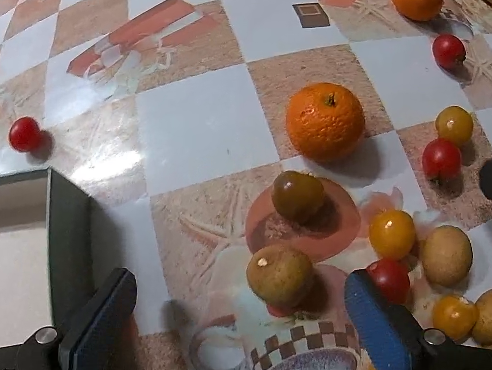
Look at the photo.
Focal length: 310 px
Query: What's the distance to the mandarin at (324,115) from the camera position in centimeters? Number only.
Result: 12.2
Query: How wide is the kiwi at (279,270) where the fingers would close on it in centimeters? Number only.
Result: 2.5
Query: What distance separates the kiwi at (279,270) from the camera in centimeters? Number only.
Result: 11.0
